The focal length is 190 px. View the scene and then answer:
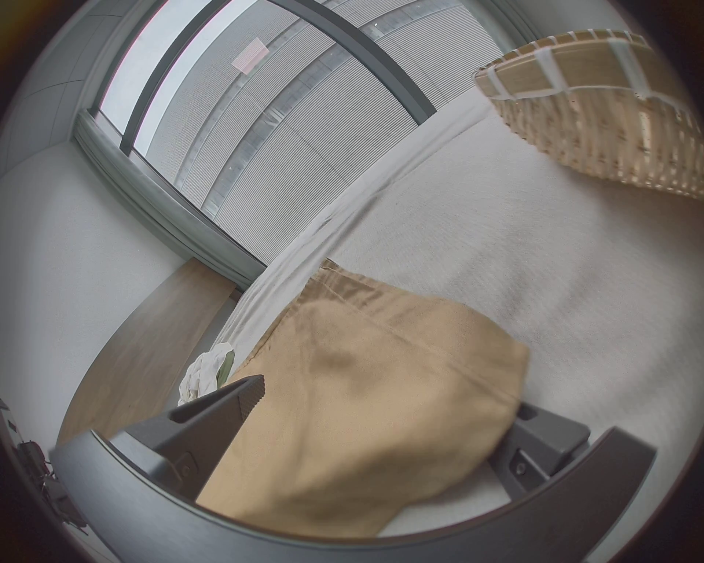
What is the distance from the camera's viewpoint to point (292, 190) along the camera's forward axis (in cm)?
101.9

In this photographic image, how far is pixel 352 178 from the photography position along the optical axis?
38.95 inches

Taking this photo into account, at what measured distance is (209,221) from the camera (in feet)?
3.528

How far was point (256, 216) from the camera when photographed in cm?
109.0

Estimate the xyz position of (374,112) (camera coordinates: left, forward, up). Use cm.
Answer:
(-12.8, 81.1, 92.1)

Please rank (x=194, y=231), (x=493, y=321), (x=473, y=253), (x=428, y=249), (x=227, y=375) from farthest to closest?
(x=194, y=231)
(x=227, y=375)
(x=428, y=249)
(x=473, y=253)
(x=493, y=321)

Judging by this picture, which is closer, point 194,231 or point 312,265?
point 312,265

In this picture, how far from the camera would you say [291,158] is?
930 mm

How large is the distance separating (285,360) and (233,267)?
1215 millimetres

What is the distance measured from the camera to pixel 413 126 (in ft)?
2.763

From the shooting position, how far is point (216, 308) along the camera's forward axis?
40.49 inches

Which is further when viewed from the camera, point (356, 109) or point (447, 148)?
point (356, 109)

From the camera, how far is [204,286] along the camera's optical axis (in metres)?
1.045

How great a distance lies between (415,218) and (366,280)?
82mm

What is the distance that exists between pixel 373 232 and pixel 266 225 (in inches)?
43.22

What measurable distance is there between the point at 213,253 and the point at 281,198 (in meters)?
0.576

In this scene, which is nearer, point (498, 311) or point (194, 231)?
point (498, 311)

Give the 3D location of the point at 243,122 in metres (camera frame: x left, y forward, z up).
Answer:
(0.602, 0.776, 0.895)

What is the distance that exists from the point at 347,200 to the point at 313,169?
1.949 feet

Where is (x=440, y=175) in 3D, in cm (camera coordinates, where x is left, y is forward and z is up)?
(-10.7, 19.6, 12.7)

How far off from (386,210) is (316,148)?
0.953 meters

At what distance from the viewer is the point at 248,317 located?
499mm

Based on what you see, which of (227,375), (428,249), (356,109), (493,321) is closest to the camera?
(493,321)
